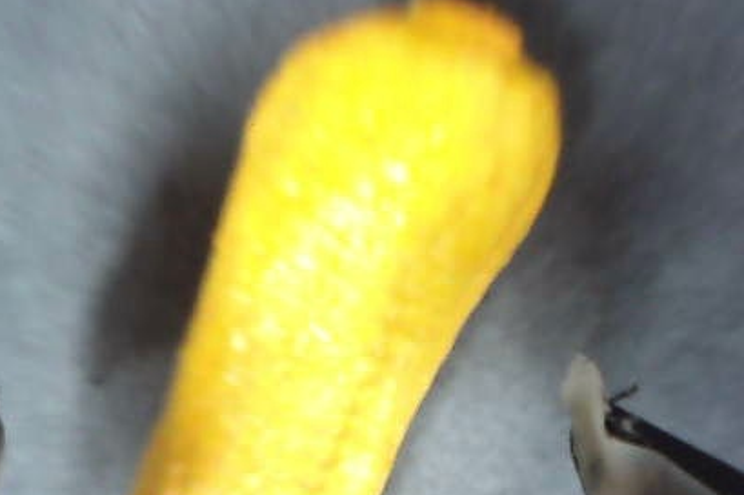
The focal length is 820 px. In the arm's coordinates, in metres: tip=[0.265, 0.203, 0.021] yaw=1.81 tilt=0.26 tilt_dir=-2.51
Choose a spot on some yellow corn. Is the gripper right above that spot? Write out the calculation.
Yellow corn: at (335, 366)
Going straight down, the gripper lands at: (293, 410)
Error right in the image ≈ 0.007 m
Error up in the image ≈ 0.012 m
Image right, in the arm's axes = (cos(yaw), sin(yaw)) = (cos(1.81), sin(1.81)) = (-0.237, 0.972)
Image up, in the arm's axes = (-sin(yaw), cos(yaw)) = (-0.972, -0.237)
Move = error right × image right + error up × image up = 0.007 × (-0.237, 0.972) + 0.012 × (-0.972, -0.237) = (-0.013, 0.004) m
New position = tip + move = (0.265, 0.203) + (-0.013, 0.004) = (0.252, 0.207) m
Length of the move = √((-0.013)² + 0.004²) = 0.014 m
Lined up (within 0.02 m)? 0.014 < 0.02, so yes
